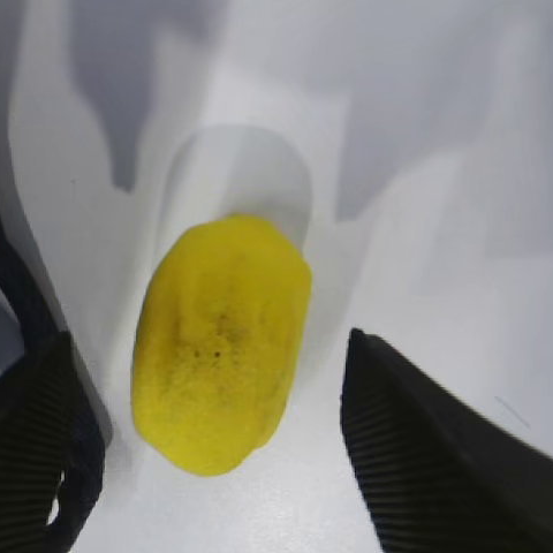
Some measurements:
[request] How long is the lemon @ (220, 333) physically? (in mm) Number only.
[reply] 66
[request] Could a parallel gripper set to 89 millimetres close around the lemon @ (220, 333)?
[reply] Yes.
